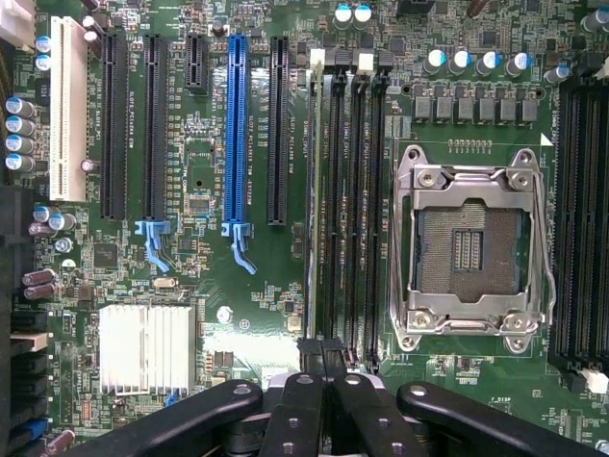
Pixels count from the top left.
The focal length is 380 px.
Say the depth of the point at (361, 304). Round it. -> Approximately 19 centimetres
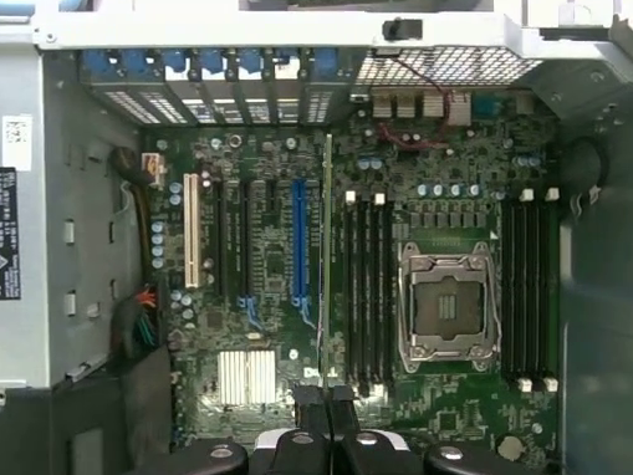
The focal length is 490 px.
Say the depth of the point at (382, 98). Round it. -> Approximately 37 centimetres
